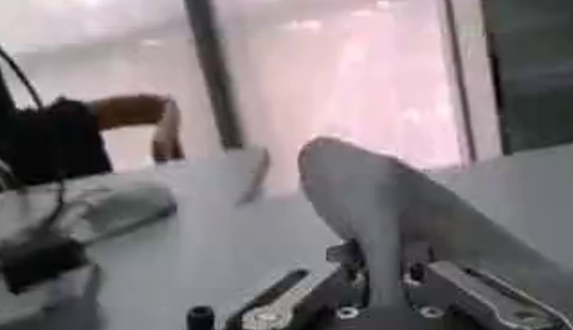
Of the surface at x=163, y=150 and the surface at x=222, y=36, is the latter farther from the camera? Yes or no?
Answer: yes
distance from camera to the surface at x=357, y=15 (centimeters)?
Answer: 164 centimeters
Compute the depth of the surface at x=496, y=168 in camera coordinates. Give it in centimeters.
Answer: 57 centimeters
